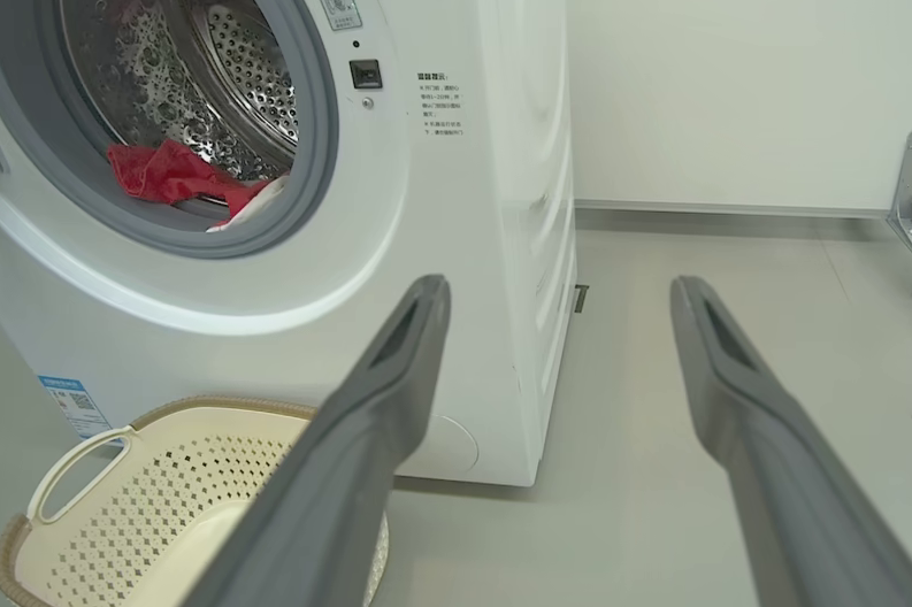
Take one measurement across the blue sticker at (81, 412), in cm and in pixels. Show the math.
Actual size ≈ 8.7 cm
Edge pixels: (58, 378), (96, 433)
Apparent size = √((96 − 58)² + (433 − 378)²) = 67 px
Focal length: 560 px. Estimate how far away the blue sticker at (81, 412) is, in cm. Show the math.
Distance from the camera = focal length × actual size ÷ apparent size = 560 × 8.7 ÷ 67 = 72.7 cm
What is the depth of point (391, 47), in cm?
42.3
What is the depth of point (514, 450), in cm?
61.9
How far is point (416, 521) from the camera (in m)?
0.657
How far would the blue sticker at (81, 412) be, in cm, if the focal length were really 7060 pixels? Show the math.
Distance from the camera = focal length × actual size ÷ apparent size = 7060 × 8.7 ÷ 67 = 916.7 cm
